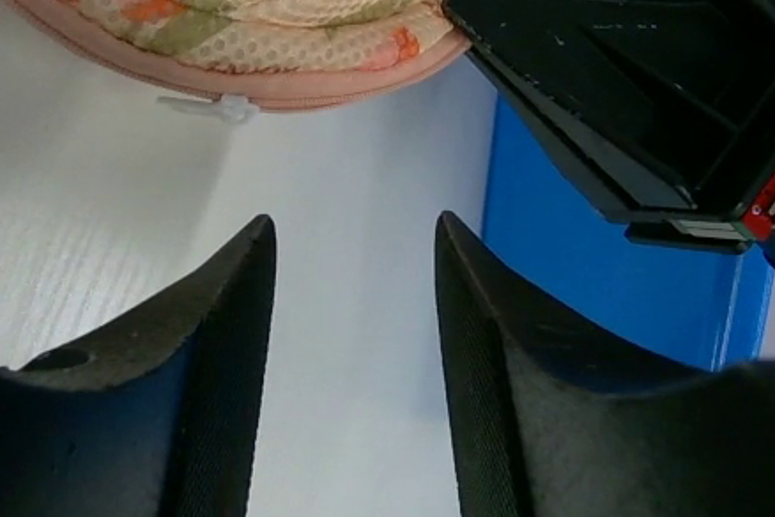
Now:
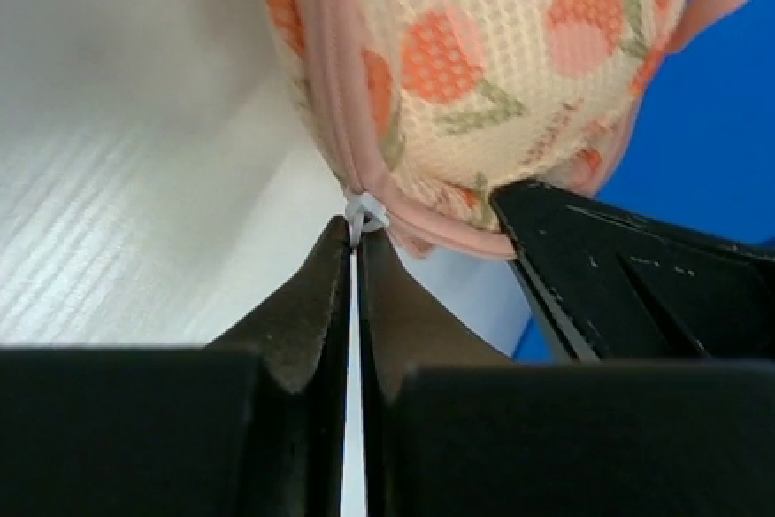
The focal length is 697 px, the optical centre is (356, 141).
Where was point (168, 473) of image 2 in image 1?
on the gripper
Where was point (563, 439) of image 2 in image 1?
on the gripper
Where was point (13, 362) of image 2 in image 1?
on the gripper
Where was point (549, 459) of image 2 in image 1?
on the gripper
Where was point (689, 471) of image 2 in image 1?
on the gripper
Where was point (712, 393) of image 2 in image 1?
on the gripper
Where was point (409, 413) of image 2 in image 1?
on the gripper
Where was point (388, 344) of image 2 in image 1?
on the gripper
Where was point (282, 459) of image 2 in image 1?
on the gripper
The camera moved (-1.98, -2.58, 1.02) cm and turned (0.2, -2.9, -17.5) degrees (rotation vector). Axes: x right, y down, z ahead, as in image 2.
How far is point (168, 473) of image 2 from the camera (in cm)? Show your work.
Match in image 1: it moves with the camera, so can't triangulate
Depth ≈ 3.1 cm
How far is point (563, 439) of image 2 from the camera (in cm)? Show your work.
Match in image 1: it moves with the camera, so can't triangulate
Depth ≈ 3.1 cm
